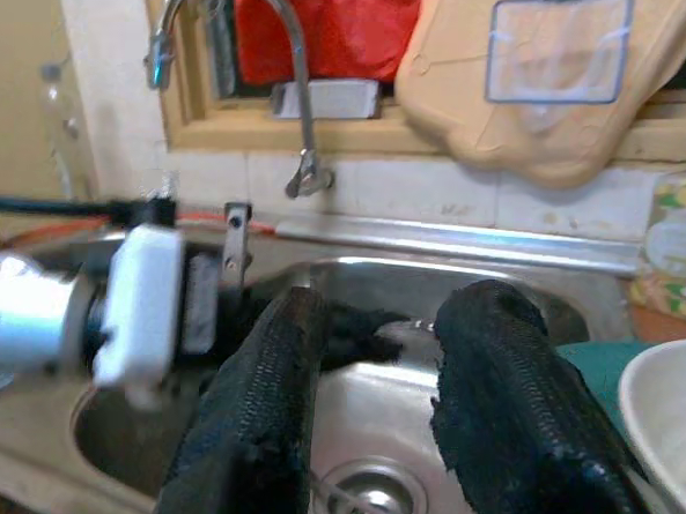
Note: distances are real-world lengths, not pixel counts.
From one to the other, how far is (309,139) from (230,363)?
577mm

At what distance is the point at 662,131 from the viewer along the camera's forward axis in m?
0.483

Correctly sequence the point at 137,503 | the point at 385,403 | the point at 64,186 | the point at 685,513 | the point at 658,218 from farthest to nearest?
1. the point at 64,186
2. the point at 385,403
3. the point at 658,218
4. the point at 137,503
5. the point at 685,513

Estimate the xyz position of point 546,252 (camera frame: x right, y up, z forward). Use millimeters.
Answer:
(234, 5, 534)

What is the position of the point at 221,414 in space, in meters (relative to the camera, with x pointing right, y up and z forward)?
(-0.016, -0.021, 0.062)

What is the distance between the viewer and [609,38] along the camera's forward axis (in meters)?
0.442

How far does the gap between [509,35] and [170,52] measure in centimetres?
36.3

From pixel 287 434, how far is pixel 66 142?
879mm

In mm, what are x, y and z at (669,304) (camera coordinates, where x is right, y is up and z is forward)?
(287, -42, 406)

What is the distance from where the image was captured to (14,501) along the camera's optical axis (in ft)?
0.768

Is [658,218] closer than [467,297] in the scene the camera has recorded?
No

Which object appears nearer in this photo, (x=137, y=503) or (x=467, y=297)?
(x=467, y=297)

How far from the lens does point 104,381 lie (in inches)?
5.38

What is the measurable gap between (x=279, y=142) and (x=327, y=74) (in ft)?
0.401

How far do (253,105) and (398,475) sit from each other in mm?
591

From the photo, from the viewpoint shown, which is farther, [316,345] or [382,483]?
[382,483]

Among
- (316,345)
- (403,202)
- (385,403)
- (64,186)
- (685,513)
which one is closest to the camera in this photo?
(316,345)

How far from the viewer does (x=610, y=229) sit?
1.724 feet

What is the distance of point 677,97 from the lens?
1.642 feet

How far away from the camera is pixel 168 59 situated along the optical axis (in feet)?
1.692

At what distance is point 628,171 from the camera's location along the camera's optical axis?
0.502 metres

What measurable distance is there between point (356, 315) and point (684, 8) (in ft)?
1.553

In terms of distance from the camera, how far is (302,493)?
0.061m
